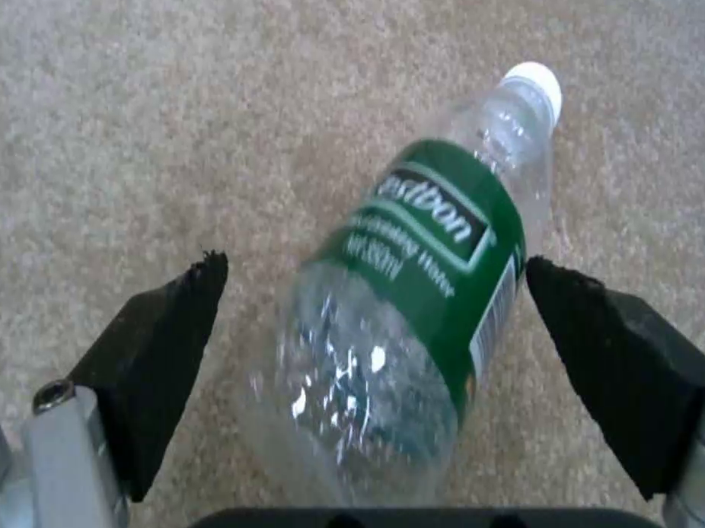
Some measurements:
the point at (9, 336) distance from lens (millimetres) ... 131
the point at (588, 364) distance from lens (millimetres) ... 96
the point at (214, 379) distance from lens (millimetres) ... 137
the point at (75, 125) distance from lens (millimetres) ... 173
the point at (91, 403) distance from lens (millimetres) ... 65
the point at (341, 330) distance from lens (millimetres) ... 96
